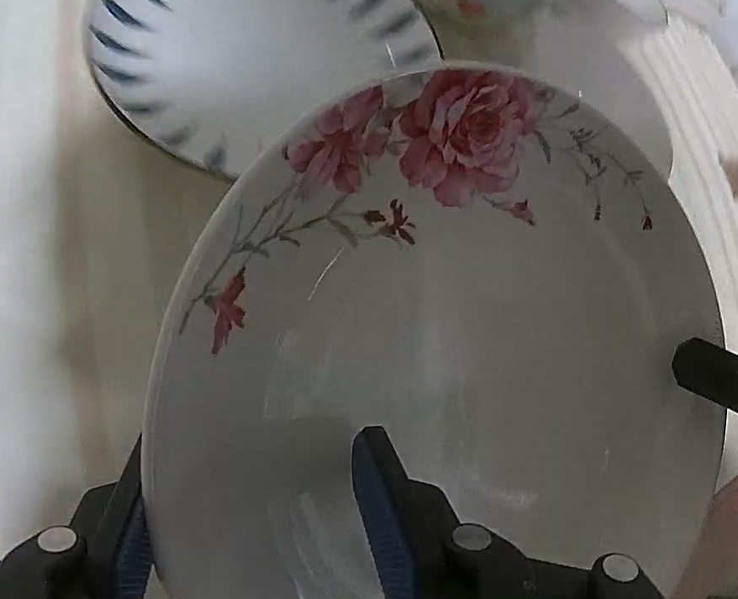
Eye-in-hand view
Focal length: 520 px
Taking depth into account, the surface at (55, 398) and the blue-striped plate at (247, 28) are 22.7 cm apart.
When the surface at (242, 59) and the surface at (146, 321) are compared by camera distance, the farther is the surface at (242, 59).
The distance from the camera to the blue-striped plate at (247, 28) comes out to 26.6 cm.
Looking through the camera, the surface at (160, 190) is about 22.3 cm away.
The distance between the lens and the surface at (106, 1) is 22.6 cm.
The distance from the surface at (242, 59) to the surface at (146, 321) is 15.6 cm.
Looking through the camera, the surface at (571, 445) is about 17.1 cm away.
The surface at (55, 398) appears at a camera distance of 18.3 cm.
